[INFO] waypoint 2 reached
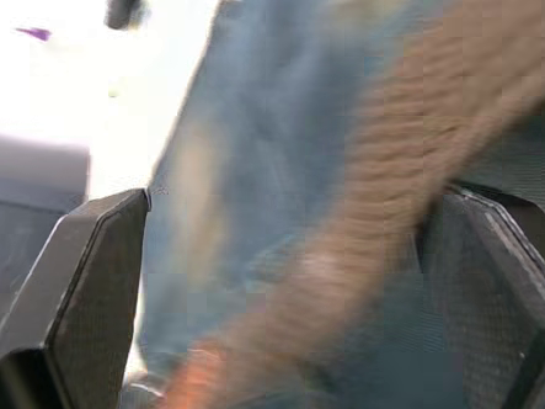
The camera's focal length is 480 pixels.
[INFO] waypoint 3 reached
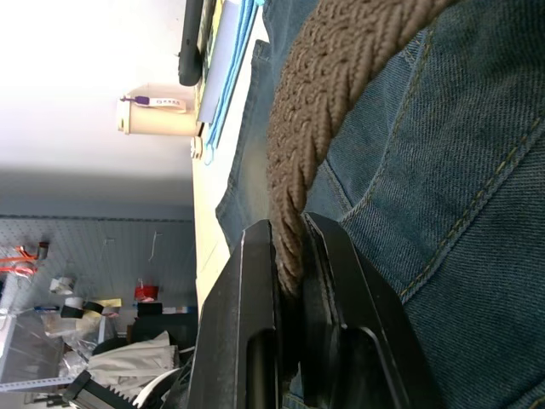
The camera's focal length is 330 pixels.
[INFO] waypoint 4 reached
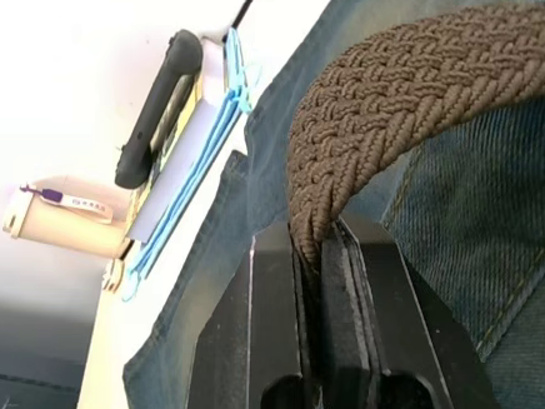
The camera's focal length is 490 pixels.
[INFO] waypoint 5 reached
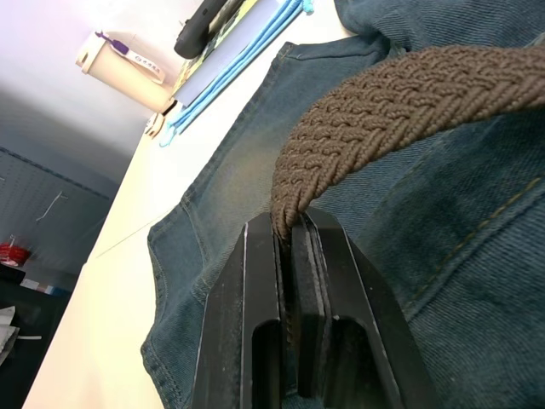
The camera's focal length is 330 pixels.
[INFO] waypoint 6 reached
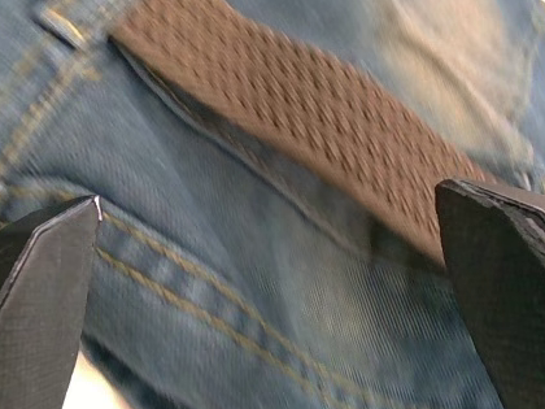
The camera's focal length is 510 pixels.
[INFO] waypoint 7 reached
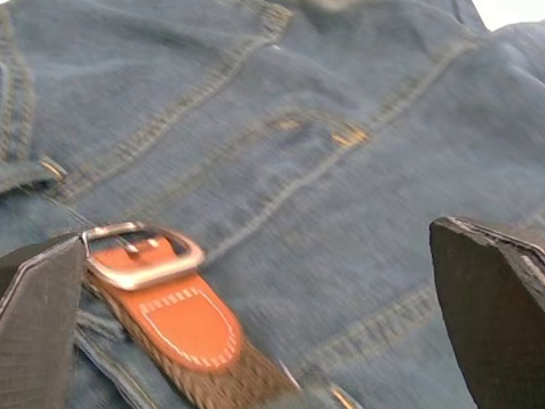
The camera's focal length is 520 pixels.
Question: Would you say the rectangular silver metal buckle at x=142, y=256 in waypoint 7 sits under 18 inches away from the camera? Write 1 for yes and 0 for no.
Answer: 1

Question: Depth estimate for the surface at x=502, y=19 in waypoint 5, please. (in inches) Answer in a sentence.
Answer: Relative to the camera, the surface at x=502, y=19 in waypoint 5 sits at a depth of 5.6 inches.

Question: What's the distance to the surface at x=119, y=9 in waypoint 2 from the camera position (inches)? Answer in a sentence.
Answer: The estimated depth of the surface at x=119, y=9 in waypoint 2 from the camera is 23.9 inches.

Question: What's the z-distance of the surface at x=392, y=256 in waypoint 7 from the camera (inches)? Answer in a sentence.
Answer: From where the picture was taken, the surface at x=392, y=256 in waypoint 7 is about 8.8 inches away.

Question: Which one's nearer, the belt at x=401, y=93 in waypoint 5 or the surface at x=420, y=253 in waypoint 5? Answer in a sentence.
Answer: Of the belt at x=401, y=93 in waypoint 5 and the surface at x=420, y=253 in waypoint 5, nearest the camera position is the belt at x=401, y=93 in waypoint 5.

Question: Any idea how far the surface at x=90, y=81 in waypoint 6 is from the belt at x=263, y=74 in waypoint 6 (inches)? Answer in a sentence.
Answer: The Euclidean distance from the surface at x=90, y=81 in waypoint 6 to the belt at x=263, y=74 in waypoint 6 measures 1.9 inches.

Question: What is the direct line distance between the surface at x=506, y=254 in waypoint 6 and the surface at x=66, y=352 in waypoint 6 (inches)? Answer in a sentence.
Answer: The segment joining the surface at x=506, y=254 in waypoint 6 and the surface at x=66, y=352 in waypoint 6 has a length of 2.8 inches.

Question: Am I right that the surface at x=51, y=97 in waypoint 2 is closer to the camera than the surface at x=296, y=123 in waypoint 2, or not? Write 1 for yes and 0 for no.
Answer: 0

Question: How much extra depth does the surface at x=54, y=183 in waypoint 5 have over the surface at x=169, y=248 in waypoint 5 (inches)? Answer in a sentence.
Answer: Subtracting the depth of the surface at x=169, y=248 in waypoint 5 from that of the surface at x=54, y=183 in waypoint 5 gives 19.7 inches.

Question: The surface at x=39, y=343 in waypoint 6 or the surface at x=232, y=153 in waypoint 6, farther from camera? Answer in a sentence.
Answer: Of the surface at x=39, y=343 in waypoint 6 and the surface at x=232, y=153 in waypoint 6, the one sitting further away is the surface at x=232, y=153 in waypoint 6.

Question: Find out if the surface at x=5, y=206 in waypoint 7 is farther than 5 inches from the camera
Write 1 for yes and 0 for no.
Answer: 1

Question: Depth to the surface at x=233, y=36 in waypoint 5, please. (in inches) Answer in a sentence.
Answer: Looking through the camera, the surface at x=233, y=36 in waypoint 5 is about 18.3 inches away.

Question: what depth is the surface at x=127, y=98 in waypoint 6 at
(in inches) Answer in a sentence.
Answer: Looking through the camera, the surface at x=127, y=98 in waypoint 6 is about 5.1 inches away.

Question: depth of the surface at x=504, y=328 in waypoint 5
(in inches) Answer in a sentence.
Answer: The surface at x=504, y=328 in waypoint 5 has a depth from the camera of 3.6 inches.

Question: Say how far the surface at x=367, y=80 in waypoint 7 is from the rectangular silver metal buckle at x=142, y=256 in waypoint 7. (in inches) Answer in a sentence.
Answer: The direct distance between the surface at x=367, y=80 in waypoint 7 and the rectangular silver metal buckle at x=142, y=256 in waypoint 7 works out to 7.0 inches.

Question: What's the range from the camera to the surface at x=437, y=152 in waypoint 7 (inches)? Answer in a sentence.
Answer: The camera is separated from the surface at x=437, y=152 in waypoint 7 by 10.7 inches.

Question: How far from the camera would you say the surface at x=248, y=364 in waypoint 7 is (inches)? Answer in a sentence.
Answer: The surface at x=248, y=364 in waypoint 7 lies at roughly 6.5 inches from the camera.

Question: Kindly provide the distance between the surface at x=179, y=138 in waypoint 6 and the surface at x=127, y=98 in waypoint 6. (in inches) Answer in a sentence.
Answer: The segment joining the surface at x=179, y=138 in waypoint 6 and the surface at x=127, y=98 in waypoint 6 has a length of 0.7 inches.

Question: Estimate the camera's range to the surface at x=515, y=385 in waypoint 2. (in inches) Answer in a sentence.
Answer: The range from the camera to the surface at x=515, y=385 in waypoint 2 is 2.6 inches.

